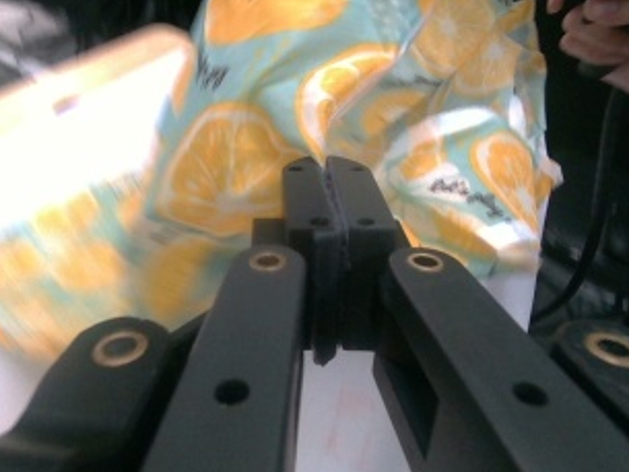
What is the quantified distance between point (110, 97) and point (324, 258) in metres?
0.488

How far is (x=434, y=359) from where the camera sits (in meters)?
0.064

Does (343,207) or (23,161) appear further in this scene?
(23,161)

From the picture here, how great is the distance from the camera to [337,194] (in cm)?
11.0

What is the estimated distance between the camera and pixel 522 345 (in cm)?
6.3

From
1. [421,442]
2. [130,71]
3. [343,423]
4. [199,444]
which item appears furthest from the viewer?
[130,71]

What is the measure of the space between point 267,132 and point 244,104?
0.047 ft

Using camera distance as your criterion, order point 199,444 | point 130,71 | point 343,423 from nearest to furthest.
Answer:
point 199,444 < point 343,423 < point 130,71

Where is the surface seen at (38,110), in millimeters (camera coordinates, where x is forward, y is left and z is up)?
(457, 293, 134)

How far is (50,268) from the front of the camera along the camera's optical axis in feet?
1.038

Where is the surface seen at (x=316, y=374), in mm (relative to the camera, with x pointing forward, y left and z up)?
(308, -1, -95)

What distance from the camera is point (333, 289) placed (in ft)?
0.309

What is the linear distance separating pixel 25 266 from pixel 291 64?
0.274 metres

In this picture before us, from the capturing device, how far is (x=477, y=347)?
0.062m

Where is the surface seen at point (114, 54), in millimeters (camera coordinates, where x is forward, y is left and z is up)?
(570, 262, 237)

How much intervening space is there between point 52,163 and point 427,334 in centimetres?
41.0

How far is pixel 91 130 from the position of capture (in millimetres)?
419

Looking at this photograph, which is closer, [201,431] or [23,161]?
[201,431]

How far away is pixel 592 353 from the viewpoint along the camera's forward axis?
0.205ft

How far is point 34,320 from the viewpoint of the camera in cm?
28.4

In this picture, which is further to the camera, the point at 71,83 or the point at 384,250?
the point at 71,83

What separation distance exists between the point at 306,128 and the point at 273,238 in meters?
0.046

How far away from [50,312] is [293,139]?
9.69 inches
